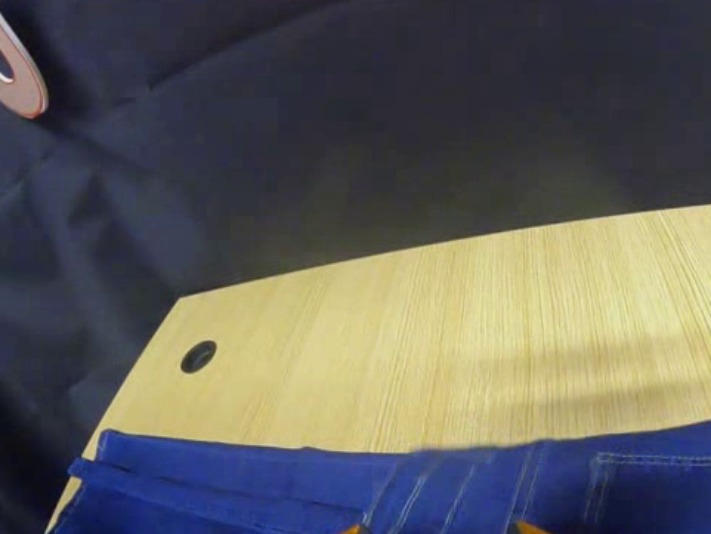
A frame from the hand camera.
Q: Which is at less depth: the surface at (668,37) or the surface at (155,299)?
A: the surface at (668,37)
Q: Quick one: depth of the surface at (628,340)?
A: ~33.6 centimetres
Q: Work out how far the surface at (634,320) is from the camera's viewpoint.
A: ~35.1 centimetres
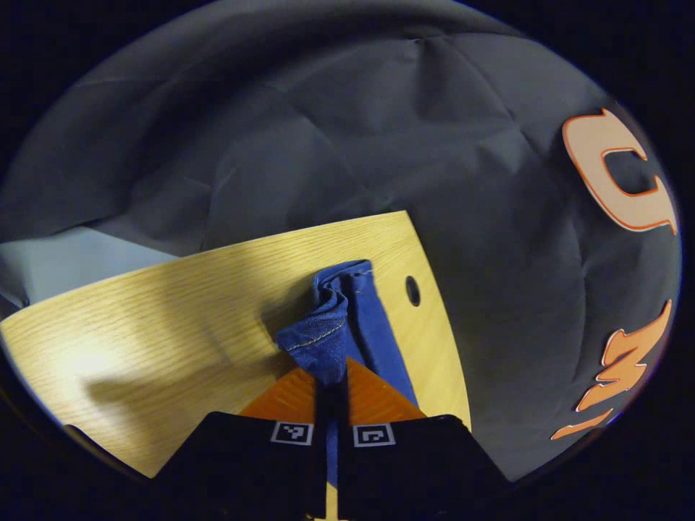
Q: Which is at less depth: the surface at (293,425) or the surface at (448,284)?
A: the surface at (293,425)
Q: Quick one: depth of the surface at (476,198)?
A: ~40.3 centimetres
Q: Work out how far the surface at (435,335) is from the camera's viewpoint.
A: ~43.4 centimetres
